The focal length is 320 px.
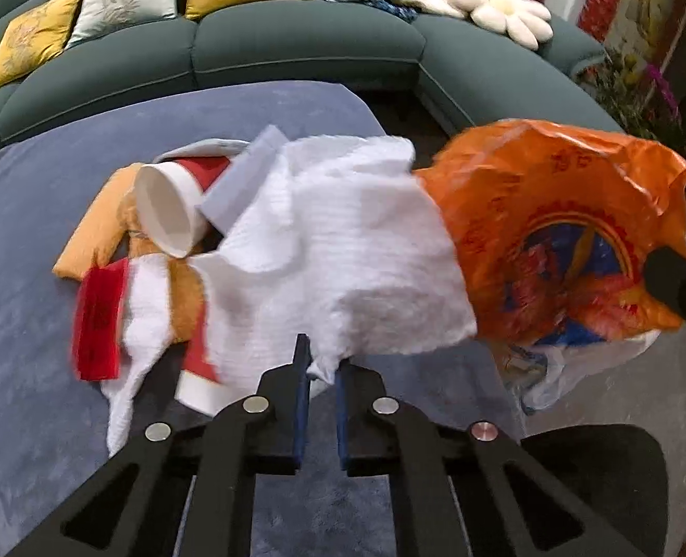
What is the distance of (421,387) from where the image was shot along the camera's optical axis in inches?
8.64

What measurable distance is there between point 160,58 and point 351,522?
989 millimetres

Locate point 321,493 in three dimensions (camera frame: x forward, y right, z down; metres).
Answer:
(0.174, -0.011, 0.141)

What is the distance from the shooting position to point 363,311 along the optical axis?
3.91 inches

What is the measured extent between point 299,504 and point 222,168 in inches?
9.64

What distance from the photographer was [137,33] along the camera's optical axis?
1.978ft

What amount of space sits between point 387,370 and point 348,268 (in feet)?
0.471

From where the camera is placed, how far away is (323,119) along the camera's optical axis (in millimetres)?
361

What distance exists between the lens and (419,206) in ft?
0.325

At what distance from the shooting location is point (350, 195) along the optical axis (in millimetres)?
106

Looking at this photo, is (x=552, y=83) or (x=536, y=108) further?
(x=552, y=83)

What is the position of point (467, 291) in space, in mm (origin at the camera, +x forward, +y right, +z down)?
(103, 42, 5)

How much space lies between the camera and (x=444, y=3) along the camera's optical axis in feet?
3.051

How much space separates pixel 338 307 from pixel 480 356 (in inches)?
7.30

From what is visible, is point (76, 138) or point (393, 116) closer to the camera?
point (76, 138)

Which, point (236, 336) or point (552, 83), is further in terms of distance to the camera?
point (552, 83)

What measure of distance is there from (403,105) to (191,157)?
1.111 metres

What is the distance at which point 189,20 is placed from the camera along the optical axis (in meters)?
0.685

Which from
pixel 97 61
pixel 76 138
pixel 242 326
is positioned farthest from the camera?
pixel 97 61

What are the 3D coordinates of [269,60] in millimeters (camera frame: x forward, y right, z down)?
(695, -190, -583)

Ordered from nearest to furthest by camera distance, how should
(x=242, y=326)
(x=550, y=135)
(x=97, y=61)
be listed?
1. (x=550, y=135)
2. (x=242, y=326)
3. (x=97, y=61)

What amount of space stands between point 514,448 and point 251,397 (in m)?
0.069

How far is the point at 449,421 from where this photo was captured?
0.208m
